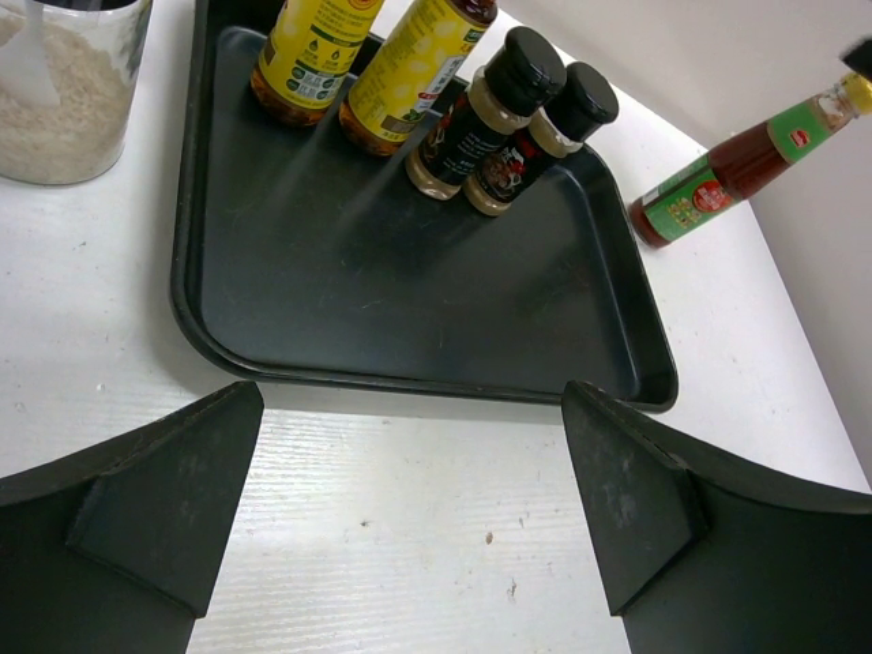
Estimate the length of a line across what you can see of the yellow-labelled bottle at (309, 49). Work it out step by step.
Physical size ≈ 4.0 cm
Edges: (273, 31), (349, 69)
Size in the image = sqrt((349 - 273)^2 + (69 - 31)^2) = 85 px
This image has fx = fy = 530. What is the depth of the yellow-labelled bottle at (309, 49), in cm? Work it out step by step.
Distance = focal length * physical size / size in the image = 530 * 4.0 / 85 = 24.9 cm
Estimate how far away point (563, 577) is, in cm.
28.4
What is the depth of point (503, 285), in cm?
35.0
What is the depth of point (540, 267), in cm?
38.3
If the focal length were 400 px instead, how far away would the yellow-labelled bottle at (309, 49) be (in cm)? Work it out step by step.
Distance = focal length * physical size / size in the image = 400 * 4.0 / 85 = 18.8 cm
